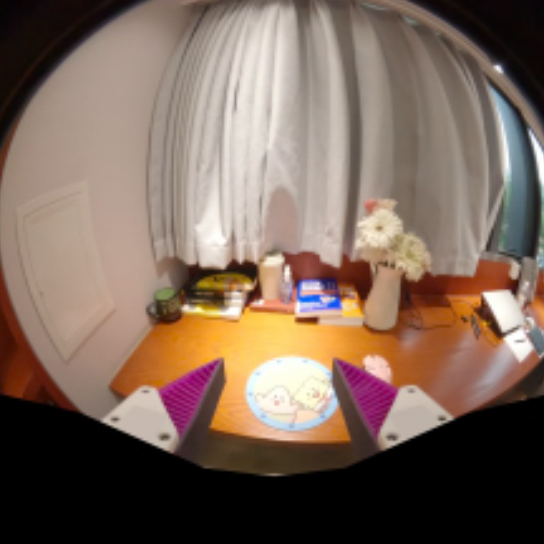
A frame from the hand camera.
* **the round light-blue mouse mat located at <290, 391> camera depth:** 45.2 cm
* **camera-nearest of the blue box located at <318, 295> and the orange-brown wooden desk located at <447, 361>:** the orange-brown wooden desk
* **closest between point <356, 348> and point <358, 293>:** point <356, 348>
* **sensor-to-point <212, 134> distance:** 51.9 cm
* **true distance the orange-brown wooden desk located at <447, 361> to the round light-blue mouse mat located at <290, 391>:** 48.3 cm
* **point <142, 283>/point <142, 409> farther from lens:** point <142, 283>
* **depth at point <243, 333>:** 64.9 cm
